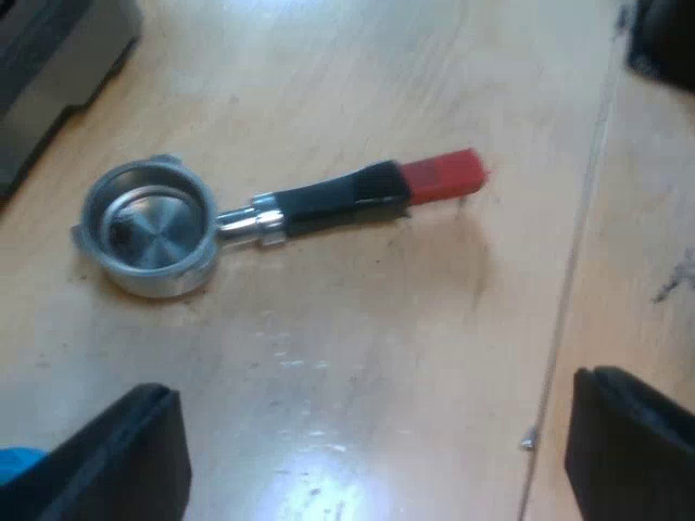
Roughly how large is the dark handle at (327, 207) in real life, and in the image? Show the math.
Actual size: about 6.6 cm
Edges: (284, 220), (408, 184)
Apparent size = sqrt((408 - 284)^2 + (220 - 184)^2) = 129 px
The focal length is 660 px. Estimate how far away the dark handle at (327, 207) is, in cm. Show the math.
Depth = focal length * actual size / apparent size = 660 * 6.6 / 129 = 33.8 cm
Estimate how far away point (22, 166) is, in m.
0.336
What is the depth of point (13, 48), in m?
0.299
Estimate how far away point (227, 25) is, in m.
0.400
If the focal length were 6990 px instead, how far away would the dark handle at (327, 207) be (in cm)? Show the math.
Depth = focal length * actual size / apparent size = 6990 * 6.6 / 129 = 357.6 cm
